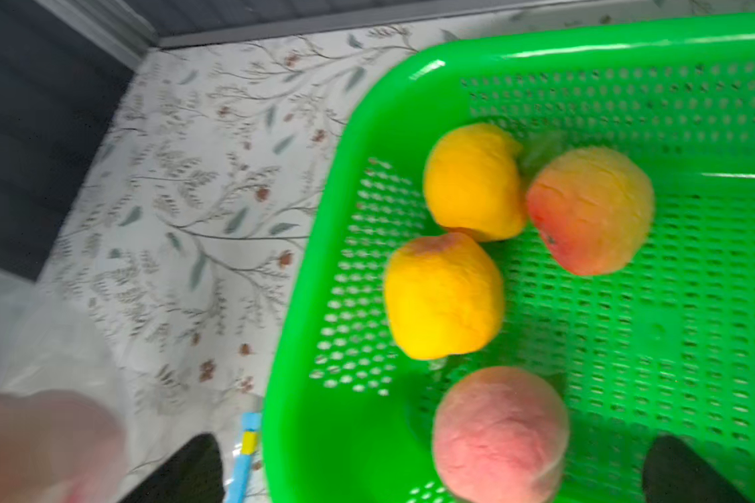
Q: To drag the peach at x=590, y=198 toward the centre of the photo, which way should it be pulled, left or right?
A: Left
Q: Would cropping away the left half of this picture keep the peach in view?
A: Yes
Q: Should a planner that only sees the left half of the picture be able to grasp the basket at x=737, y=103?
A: No
